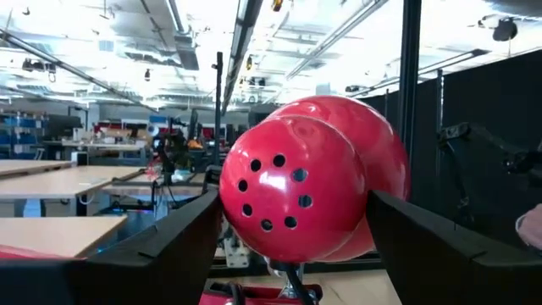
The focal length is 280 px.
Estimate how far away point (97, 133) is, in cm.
360.5
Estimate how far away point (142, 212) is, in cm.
197.3
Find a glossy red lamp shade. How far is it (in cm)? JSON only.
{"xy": [320, 153], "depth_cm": 9.3}
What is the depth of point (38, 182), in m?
1.887
